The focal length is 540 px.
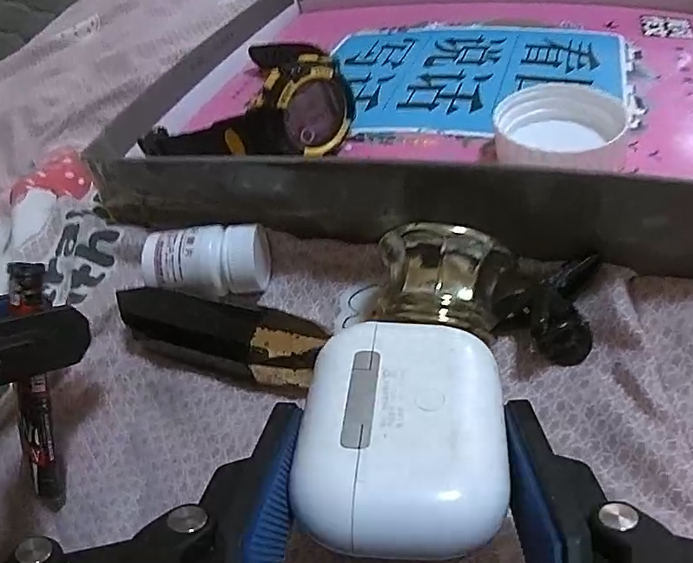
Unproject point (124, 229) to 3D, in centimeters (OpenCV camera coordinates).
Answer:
(-10.2, -2.3, 22.9)

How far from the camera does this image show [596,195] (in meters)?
0.137

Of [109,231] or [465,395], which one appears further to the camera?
[109,231]

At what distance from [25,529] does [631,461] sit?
0.206 meters

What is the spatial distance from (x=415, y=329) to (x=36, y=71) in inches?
19.77

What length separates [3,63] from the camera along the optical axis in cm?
47.8

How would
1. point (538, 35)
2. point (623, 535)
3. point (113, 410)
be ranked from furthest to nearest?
point (538, 35) > point (113, 410) > point (623, 535)

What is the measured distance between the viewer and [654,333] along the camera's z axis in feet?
0.459

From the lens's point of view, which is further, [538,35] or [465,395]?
[538,35]

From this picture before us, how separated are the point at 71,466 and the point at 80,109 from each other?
0.909 feet

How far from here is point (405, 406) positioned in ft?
0.346

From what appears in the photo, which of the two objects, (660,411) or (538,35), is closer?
(660,411)

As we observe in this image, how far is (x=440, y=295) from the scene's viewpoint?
14.5cm

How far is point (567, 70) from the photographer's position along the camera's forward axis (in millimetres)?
229

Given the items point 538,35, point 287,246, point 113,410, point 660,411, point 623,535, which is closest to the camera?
point 623,535

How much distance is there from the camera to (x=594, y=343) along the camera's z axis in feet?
0.480

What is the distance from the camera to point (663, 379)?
0.433 feet

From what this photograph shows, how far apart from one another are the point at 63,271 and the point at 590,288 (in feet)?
0.735

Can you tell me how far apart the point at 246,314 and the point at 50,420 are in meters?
0.078

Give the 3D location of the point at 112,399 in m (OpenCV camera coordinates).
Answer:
(-0.087, 0.043, 0.181)

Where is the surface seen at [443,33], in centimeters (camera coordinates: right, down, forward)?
(5.4, -14.6, 28.5)

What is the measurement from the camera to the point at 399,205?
170mm
